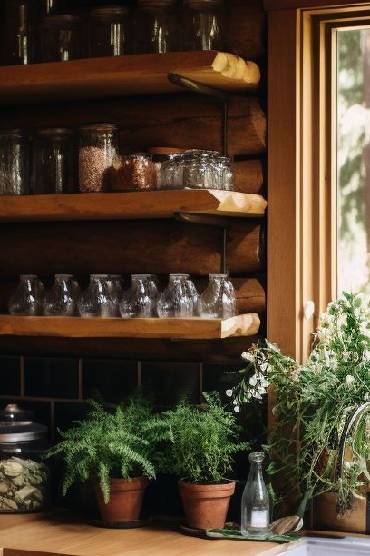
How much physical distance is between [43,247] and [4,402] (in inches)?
20.2

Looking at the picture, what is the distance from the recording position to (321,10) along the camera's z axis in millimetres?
3436

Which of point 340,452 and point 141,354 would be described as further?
point 141,354

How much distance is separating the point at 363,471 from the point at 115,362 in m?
0.88

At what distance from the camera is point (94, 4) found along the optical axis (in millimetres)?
3756

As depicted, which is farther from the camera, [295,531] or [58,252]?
[58,252]

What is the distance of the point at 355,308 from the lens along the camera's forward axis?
333 cm

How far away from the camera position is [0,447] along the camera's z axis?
357 cm

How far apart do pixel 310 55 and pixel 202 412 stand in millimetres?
1037

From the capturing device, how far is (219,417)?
3.35 m

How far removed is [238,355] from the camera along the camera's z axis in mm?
3535

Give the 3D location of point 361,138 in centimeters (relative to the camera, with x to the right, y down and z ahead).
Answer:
(50, -40, 357)

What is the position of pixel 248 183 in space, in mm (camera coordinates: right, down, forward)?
(178, -263, 3512)

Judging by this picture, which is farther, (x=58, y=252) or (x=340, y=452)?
(x=58, y=252)

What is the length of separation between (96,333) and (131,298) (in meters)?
0.14

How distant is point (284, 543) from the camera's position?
10.4 ft

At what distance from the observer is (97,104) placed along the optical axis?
373 centimetres

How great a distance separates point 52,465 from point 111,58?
1.21 m

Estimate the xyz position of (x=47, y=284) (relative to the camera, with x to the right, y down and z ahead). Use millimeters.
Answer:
(-422, 22, 3835)

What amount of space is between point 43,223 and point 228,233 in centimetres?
64

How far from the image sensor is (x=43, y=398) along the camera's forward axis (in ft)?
12.7
